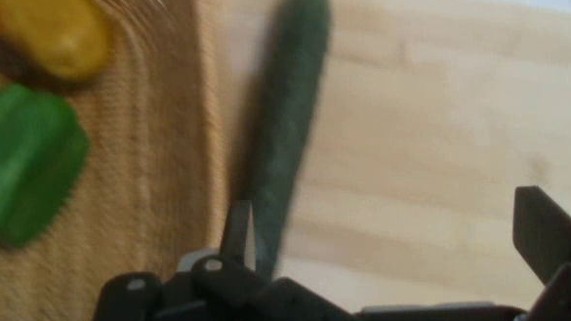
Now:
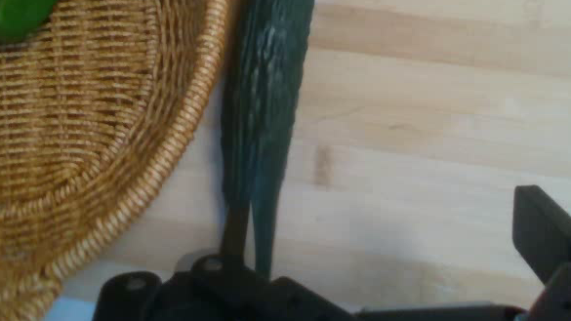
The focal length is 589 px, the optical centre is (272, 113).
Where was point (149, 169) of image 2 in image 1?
out of view
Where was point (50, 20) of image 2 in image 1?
[52, 224]
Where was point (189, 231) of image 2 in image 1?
out of view
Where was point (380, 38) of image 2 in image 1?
[340, 259]
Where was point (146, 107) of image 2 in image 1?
hidden
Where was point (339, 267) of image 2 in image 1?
out of view
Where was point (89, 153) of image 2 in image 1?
out of view
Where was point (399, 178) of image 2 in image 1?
out of view
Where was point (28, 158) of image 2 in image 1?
out of view
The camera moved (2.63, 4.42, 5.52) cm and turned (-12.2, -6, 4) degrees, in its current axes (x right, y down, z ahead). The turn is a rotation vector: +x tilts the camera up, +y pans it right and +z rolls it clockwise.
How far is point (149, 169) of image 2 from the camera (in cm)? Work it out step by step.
Same point in image 1: out of view, so can't triangulate
Depth ≈ 21.4 cm
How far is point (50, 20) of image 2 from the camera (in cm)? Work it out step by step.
Same point in image 1: (52, 224)
Lens distortion: small
Without the rotation = (52, 224) rotated by (12.2, 6, -4) degrees = (127, 108)
Disparity in y = 108 - 20 = 88 px
Pixels from centre = 108 - 113 = -5 px
Depth = (focal length · move down - pixels from centre · move ahead) / disparity = (589 · 4.42 - (-5) · 5.52) / 88 = (2603.38 - (-27.6)) / 88 = 2630.98 / 88 = 29.9 cm
